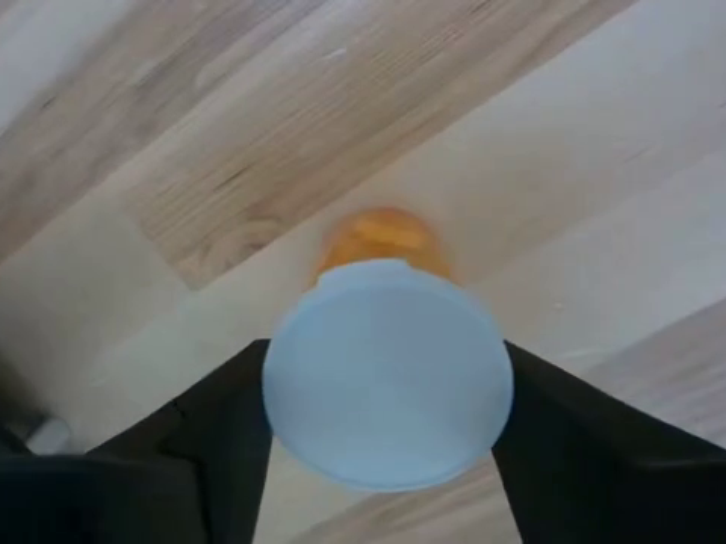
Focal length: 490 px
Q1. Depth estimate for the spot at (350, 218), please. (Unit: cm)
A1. That's 14.3 cm.

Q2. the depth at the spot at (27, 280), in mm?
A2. 152 mm.

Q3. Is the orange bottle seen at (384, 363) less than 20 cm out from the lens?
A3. yes

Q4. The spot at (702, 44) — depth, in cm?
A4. Somewhere near 12.7 cm.

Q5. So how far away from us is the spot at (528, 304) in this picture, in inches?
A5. That's 6.0 in.

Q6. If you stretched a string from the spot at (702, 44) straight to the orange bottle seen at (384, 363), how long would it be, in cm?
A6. About 11.6 cm.

